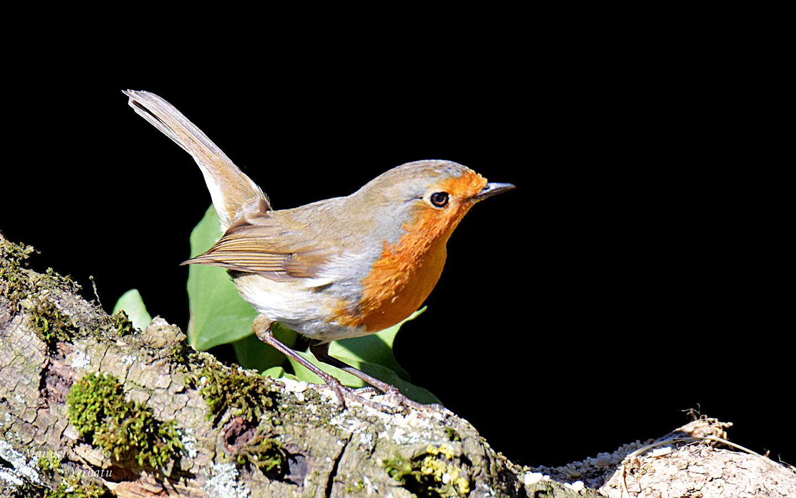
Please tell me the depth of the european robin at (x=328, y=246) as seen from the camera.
Its depth is about 0.251 m.
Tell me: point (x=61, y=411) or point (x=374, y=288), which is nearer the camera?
Point (x=61, y=411), by the look of it.
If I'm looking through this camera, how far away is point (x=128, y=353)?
Its depth is about 0.210 m.
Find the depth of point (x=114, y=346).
Around 0.212 m.
